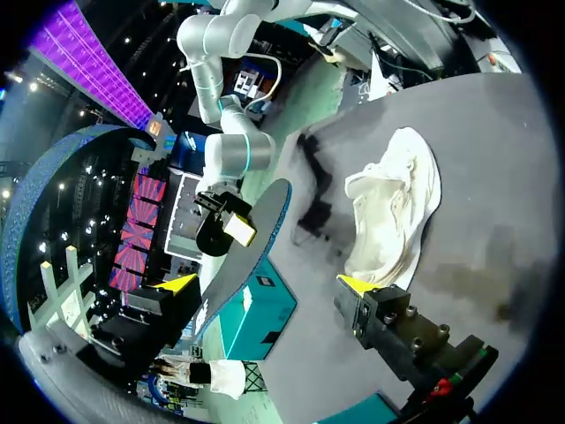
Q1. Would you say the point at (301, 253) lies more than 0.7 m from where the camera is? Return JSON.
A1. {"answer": false}

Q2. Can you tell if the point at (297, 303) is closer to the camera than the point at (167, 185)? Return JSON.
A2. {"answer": true}

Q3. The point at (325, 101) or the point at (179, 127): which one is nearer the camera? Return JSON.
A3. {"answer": "point at (325, 101)"}

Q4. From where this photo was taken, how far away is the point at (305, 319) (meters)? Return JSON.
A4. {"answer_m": 0.439}

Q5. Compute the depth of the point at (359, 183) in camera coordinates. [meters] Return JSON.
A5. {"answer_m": 0.231}

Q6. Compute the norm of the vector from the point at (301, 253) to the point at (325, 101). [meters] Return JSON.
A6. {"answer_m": 2.412}

